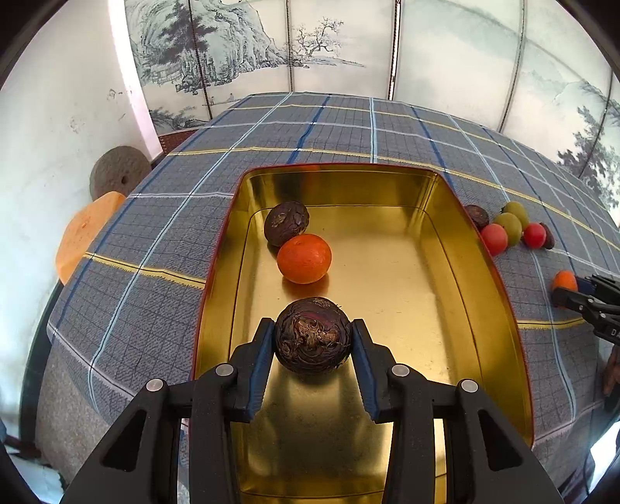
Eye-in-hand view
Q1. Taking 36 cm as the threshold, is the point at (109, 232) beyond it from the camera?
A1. no

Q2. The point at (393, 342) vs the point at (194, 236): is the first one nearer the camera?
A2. yes

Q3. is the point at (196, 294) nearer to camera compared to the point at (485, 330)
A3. no

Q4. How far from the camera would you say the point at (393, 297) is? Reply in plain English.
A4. The estimated depth of the point at (393, 297) from the camera is 16.8 cm.

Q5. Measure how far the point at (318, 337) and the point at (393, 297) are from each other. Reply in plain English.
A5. The actual distance between the point at (318, 337) and the point at (393, 297) is close to 9.0 cm.

